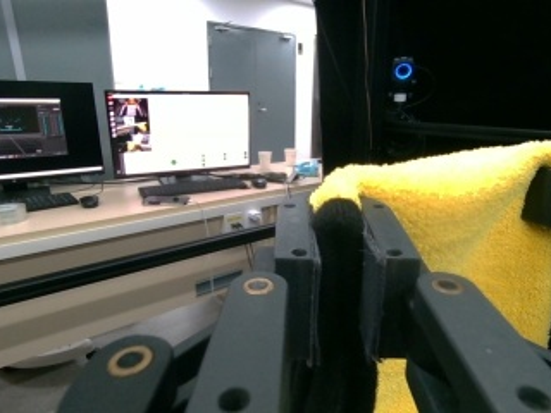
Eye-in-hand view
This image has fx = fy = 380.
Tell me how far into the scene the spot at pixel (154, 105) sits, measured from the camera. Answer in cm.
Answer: The camera is 157.3cm from the spot at pixel (154, 105).
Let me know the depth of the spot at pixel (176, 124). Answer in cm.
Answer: Roughly 163.4cm.
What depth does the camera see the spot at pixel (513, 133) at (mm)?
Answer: I'd say 1018mm.
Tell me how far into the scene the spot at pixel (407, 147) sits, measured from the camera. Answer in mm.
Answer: Close to 1361mm.
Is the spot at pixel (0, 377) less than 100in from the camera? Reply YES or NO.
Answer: YES
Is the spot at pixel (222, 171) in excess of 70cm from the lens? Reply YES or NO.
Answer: YES
